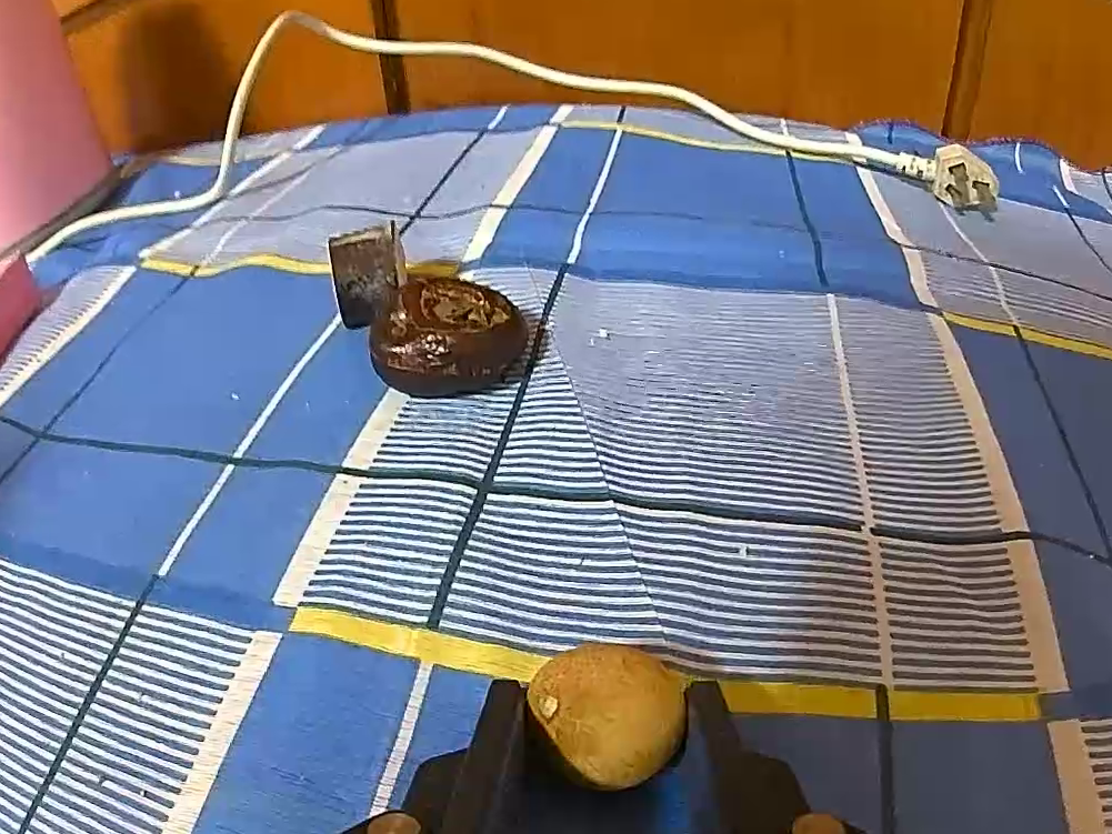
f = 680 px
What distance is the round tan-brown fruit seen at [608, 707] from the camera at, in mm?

About 106 mm

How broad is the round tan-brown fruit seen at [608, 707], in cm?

About 2.3 cm

